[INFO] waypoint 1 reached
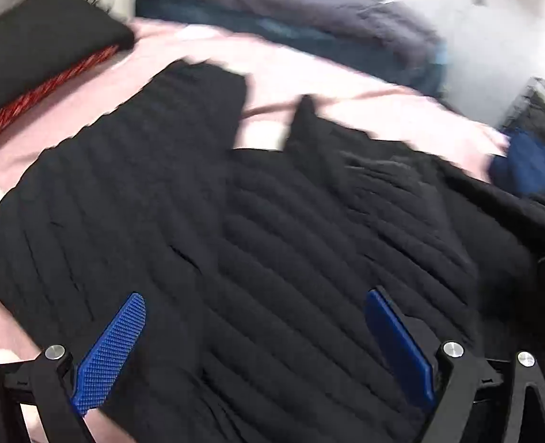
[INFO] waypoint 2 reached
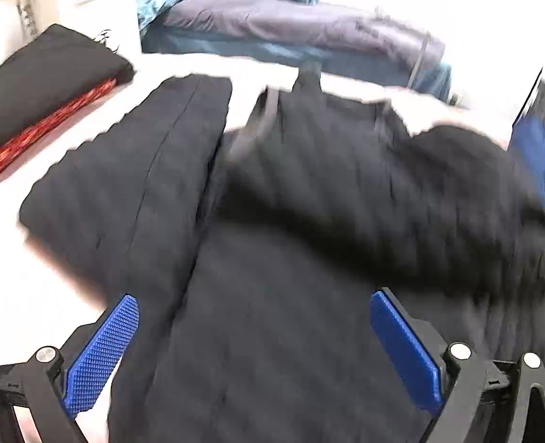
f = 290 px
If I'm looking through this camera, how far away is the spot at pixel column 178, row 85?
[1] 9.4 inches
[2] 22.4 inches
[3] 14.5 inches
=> 3
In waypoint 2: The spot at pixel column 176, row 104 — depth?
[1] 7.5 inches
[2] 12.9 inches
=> 2
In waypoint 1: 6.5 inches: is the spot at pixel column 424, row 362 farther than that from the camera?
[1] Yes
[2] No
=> 2
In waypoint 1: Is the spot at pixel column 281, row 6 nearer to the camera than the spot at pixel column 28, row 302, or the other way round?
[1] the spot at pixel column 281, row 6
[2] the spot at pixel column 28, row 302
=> 2
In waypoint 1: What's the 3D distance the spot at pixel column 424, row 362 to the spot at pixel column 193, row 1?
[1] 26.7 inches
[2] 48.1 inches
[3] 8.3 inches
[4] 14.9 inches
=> 2
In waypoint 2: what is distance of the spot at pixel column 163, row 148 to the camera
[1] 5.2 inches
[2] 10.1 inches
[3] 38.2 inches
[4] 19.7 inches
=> 2
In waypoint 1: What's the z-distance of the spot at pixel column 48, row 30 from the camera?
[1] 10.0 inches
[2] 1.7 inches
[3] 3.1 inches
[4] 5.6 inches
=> 1
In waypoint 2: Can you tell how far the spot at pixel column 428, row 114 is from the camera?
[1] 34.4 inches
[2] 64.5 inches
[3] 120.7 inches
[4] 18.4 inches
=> 4
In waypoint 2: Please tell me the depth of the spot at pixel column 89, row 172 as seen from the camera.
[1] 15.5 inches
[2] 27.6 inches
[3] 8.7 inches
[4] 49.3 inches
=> 3
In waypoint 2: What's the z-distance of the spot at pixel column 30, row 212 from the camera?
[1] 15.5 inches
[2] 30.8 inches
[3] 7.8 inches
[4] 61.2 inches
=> 3
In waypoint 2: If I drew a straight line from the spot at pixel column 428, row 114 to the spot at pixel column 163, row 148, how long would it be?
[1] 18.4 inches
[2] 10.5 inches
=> 1
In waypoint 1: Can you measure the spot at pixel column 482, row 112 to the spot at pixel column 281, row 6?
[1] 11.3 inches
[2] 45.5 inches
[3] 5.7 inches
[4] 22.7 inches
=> 2
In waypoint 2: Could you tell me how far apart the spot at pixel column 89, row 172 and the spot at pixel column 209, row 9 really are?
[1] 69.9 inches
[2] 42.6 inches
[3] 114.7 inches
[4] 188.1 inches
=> 2
